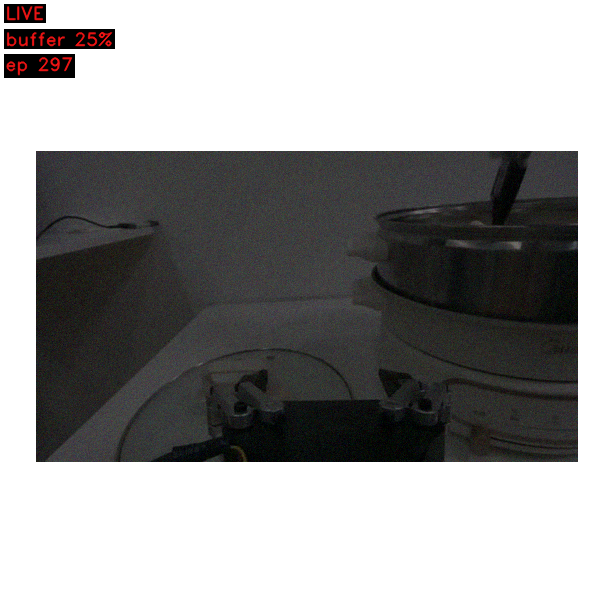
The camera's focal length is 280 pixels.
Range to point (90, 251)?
27.0 inches
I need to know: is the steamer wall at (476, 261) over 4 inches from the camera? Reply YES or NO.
YES
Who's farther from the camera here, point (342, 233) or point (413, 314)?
Point (342, 233)
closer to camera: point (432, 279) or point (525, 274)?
Point (525, 274)
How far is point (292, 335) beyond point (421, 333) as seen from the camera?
10.1 inches
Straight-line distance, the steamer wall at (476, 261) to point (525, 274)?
1.3 inches
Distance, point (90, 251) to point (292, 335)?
22.3 inches
